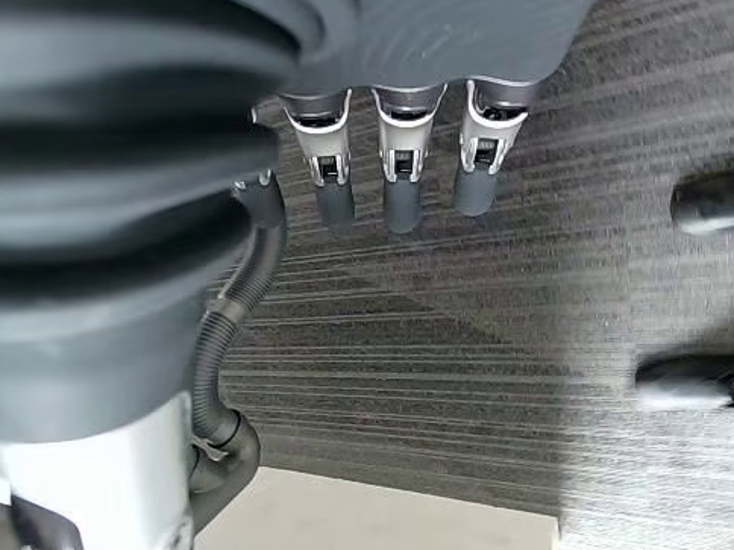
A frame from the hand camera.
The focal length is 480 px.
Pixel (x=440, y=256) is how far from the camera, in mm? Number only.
675
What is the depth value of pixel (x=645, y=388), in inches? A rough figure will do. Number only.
24
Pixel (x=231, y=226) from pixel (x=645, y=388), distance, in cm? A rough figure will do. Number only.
68
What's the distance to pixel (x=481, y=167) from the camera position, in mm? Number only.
168
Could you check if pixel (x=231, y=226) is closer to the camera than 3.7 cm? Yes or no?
No
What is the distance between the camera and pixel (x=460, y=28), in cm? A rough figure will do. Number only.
8
